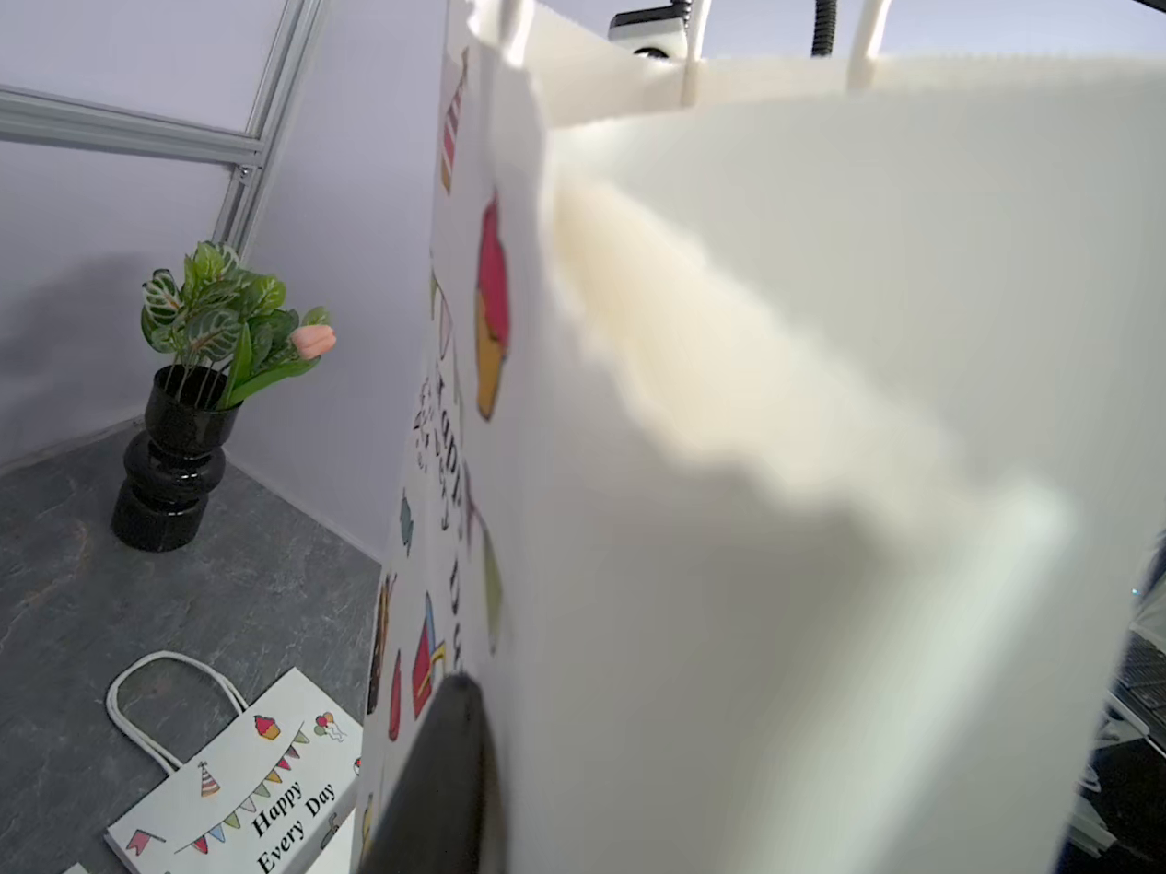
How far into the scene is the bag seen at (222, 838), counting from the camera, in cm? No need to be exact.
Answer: That's 49cm.
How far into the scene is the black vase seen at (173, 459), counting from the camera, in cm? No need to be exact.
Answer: That's 67cm.
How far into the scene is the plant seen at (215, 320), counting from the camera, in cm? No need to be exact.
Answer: That's 66cm.
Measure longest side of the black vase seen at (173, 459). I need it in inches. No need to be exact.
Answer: It comes to about 8in.
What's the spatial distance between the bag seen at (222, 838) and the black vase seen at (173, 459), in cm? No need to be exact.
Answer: 34cm
